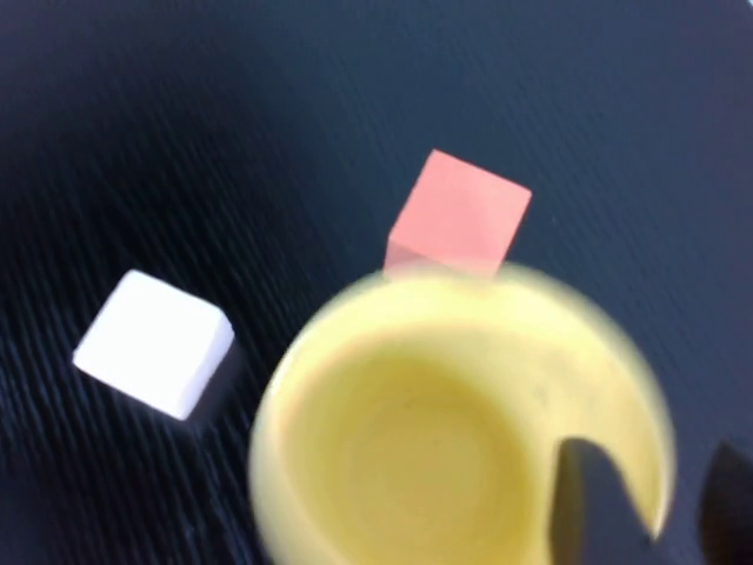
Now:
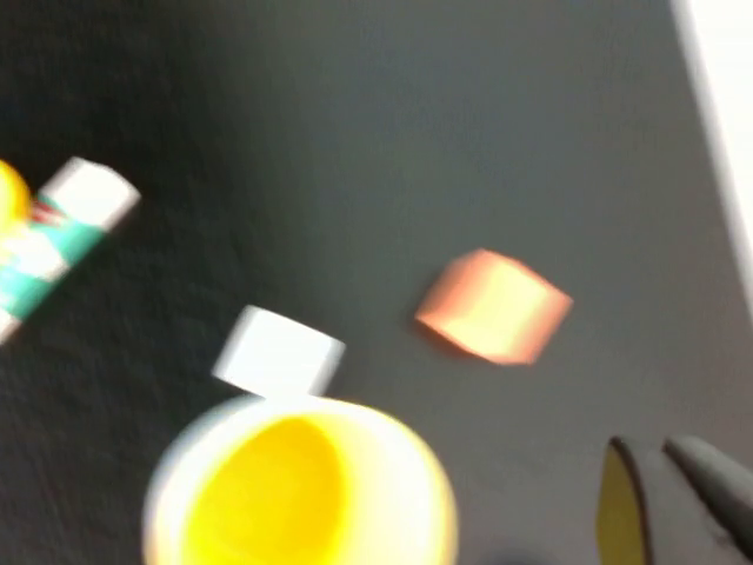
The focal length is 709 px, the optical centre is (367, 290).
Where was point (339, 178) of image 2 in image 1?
[319, 157]
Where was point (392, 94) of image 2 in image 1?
[377, 52]
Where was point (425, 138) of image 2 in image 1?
[429, 94]
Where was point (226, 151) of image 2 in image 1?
[170, 147]
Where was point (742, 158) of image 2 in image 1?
out of view
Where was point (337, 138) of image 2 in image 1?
[310, 112]
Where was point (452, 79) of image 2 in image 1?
[456, 23]
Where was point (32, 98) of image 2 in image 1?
out of view
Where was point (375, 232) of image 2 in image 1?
[378, 216]
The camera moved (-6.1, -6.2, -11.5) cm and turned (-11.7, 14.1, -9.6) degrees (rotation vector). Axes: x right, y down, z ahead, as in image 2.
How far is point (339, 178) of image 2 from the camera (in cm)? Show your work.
In image 1: (319, 157)
Lens distortion: small
Without the rotation = (319, 157) rotated by (11.7, -14.1, 9.6) degrees = (167, -34)
Shift in y = -34 − 178 = -212 px
Pixels from centre = -34 − 290 = -324 px
Depth = (focal length × move down − pixels from centre × move ahead) / shift = (709 × (-6.2) − (-324) × (-11.5)) / (-212) = (-4395.8 − 3726) / (-212) = -8121.8 / (-212) = 38.3 cm
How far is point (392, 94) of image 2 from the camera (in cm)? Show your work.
In image 1: (377, 52)
Lens distortion: small
Without the rotation = (377, 52) rotated by (11.7, -14.1, 9.6) degrees = (250, -141)
Shift in y = -141 − 94 = -235 px
Pixels from centre = -141 − 290 = -431 px
Depth = (focal length × move down − pixels from centre × move ahead) / shift = (709 × (-6.2) − (-431) × (-11.5)) / (-235) = (-4395.8 − 4956.5) / (-235) = -9352.3 / (-235) = 39.8 cm
